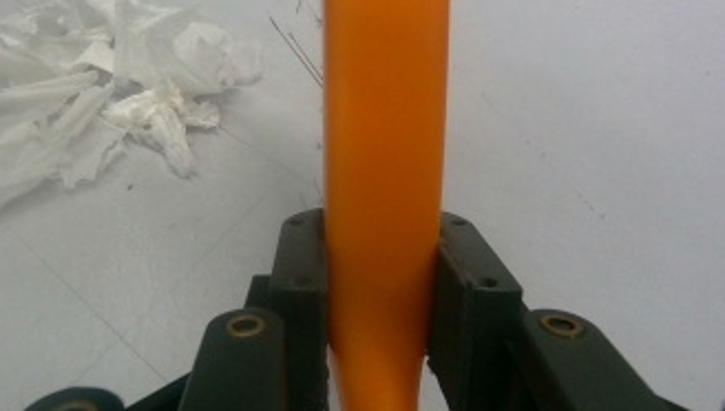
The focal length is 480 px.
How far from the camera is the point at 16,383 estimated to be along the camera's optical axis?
15.3 cm

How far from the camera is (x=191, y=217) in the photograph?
0.19 meters

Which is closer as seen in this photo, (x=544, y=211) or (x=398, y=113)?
(x=398, y=113)

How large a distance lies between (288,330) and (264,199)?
125mm

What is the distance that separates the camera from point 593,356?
66mm

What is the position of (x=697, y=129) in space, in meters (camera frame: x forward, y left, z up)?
(0.216, -0.143, 0.032)

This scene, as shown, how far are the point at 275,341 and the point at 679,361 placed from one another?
0.15m

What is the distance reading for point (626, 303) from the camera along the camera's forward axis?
172mm

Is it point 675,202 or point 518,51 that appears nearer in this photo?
point 675,202

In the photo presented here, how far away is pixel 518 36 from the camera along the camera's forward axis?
250 millimetres

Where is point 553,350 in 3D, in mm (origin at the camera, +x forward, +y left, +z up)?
(67, -26, -20)

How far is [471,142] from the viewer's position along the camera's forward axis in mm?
212

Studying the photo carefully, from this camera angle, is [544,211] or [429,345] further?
[544,211]

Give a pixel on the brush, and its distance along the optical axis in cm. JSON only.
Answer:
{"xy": [385, 133], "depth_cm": 8.5}

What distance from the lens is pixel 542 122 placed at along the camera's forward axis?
0.22 metres

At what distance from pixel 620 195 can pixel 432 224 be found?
140 millimetres

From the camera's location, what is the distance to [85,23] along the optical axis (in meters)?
0.26

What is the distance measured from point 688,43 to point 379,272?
23.9cm
